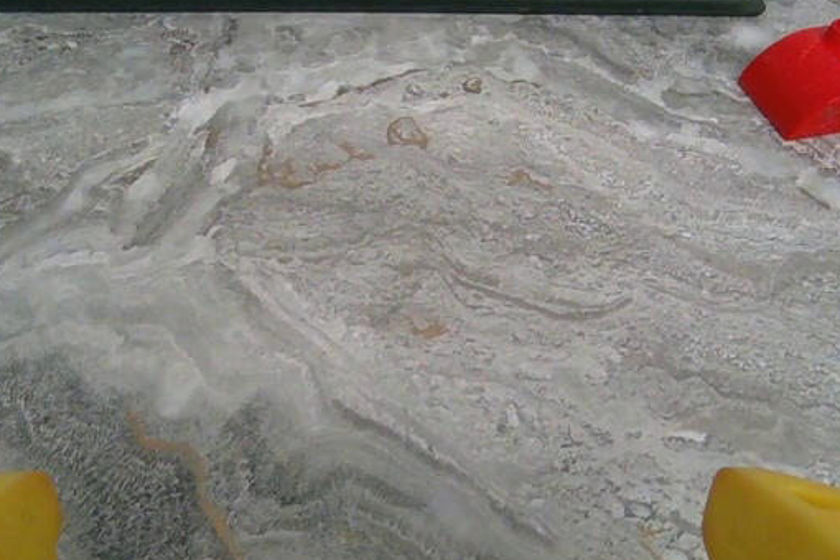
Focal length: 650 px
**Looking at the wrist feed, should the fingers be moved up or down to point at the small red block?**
up

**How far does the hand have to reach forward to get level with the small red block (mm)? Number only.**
142

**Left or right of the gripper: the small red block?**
right

